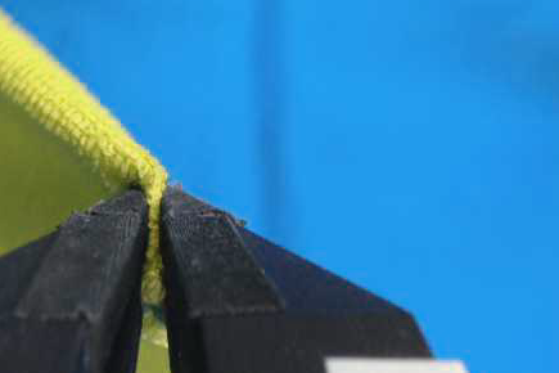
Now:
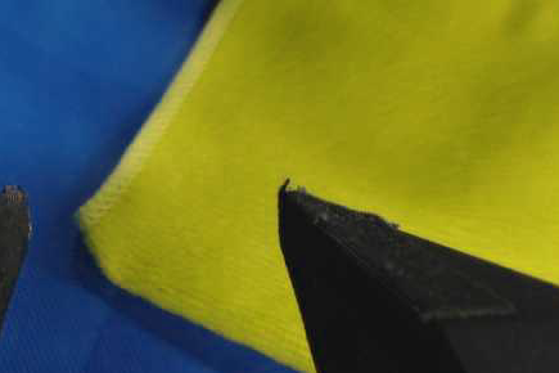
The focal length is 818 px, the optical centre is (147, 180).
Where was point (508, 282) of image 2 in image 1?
on the gripper
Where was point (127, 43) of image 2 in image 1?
out of view
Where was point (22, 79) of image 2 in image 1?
out of view
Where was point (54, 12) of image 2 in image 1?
out of view
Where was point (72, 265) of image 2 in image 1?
out of view
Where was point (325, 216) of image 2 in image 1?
on the gripper
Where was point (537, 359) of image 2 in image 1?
on the gripper
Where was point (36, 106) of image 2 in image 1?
out of view
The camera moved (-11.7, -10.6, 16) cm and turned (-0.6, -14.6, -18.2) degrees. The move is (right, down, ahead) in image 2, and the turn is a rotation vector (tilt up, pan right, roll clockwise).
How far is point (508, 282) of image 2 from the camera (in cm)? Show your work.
Match in image 1: it moves with the camera, so can't triangulate
Depth by eye: about 9.4 cm
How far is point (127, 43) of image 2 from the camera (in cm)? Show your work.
Match in image 1: out of view, so can't triangulate
Depth by eye: about 25.5 cm
